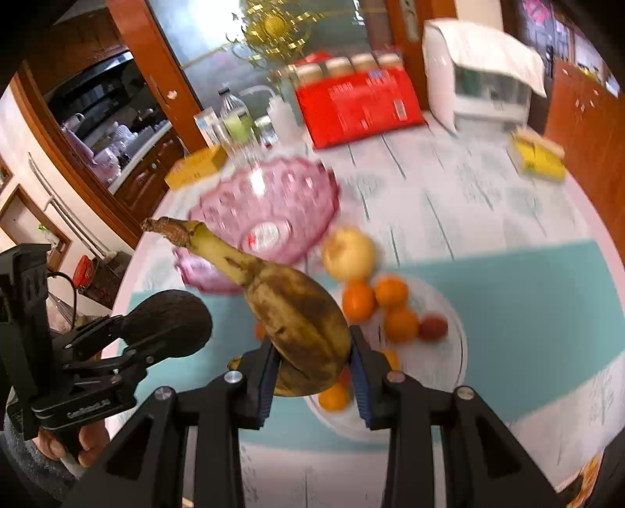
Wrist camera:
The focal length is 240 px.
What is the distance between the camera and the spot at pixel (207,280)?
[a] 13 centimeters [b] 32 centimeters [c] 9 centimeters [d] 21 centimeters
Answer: [b] 32 centimeters
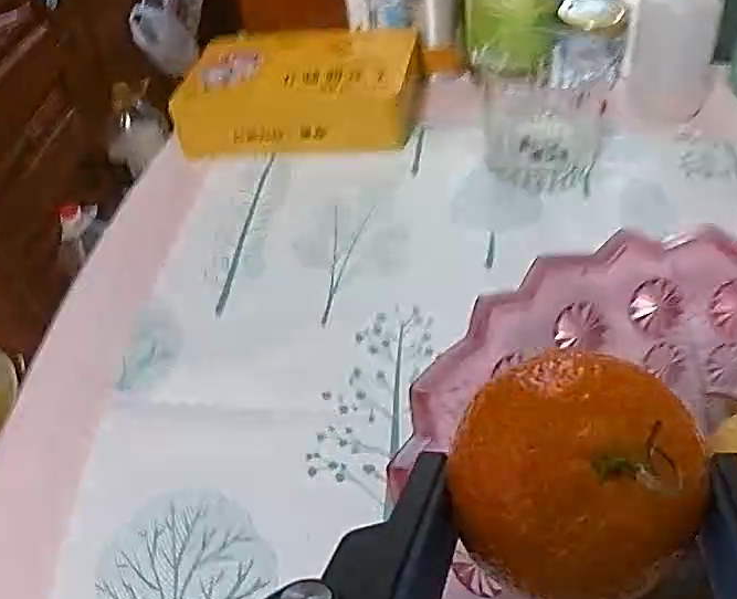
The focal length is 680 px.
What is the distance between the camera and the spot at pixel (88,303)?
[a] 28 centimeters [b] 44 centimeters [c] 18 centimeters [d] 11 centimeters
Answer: [b] 44 centimeters
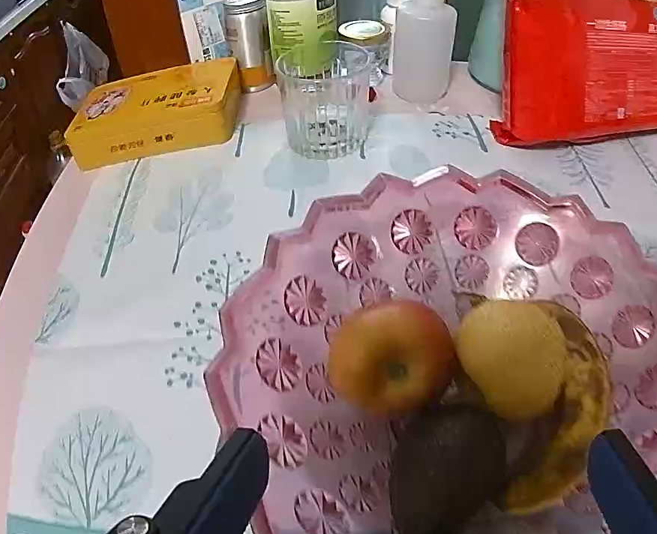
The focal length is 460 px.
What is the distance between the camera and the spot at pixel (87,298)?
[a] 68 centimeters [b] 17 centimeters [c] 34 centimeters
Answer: [c] 34 centimeters
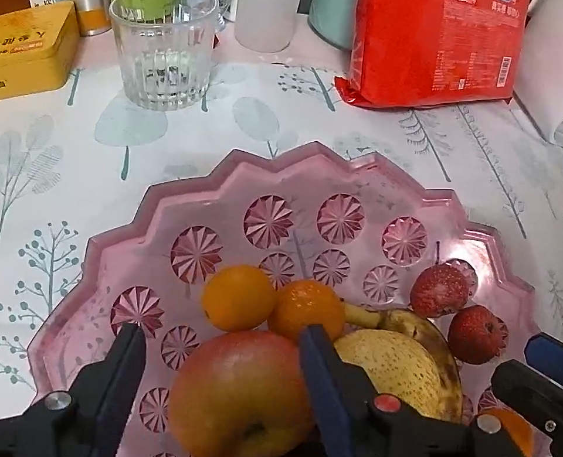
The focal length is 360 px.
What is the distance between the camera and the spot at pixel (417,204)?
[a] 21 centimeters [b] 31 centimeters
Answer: [a] 21 centimeters
